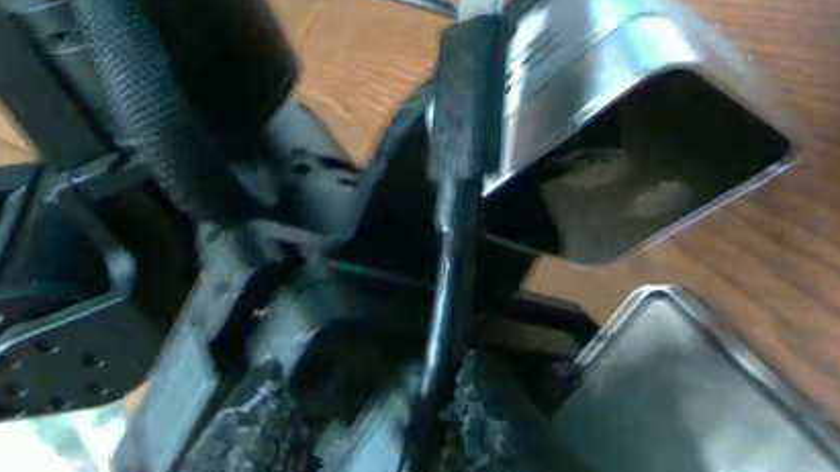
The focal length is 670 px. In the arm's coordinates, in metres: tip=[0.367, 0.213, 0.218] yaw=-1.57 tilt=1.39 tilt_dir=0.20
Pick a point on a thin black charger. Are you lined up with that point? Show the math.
Thin black charger: pixel (440, 309)
Going straight down, the gripper lands at: (411, 437)
Gap right in the image ≈ 0.019 m
Gap up in the image ≈ 0.007 m
Image right, in the arm's axes = (cos(yaw), sin(yaw)) = (cos(-1.57), sin(-1.57)) = (0.001, -1.000)
Image up, in the arm's axes = (-sin(yaw), cos(yaw)) = (1.000, 0.001)
Move = gap right × image right + gap up × image up = 0.019 × (0.001, -1.000) + 0.007 × (1.000, 0.001) = (0.007, -0.019) m
Target = tip + move = (0.367, 0.213) + (0.007, -0.019) = (0.374, 0.194) m
Distance to move = √(0.007² + (-0.019)²) = 0.02025 m
Lined up (within 0.02 m)? 0.02025 ≥ 0.02, so no
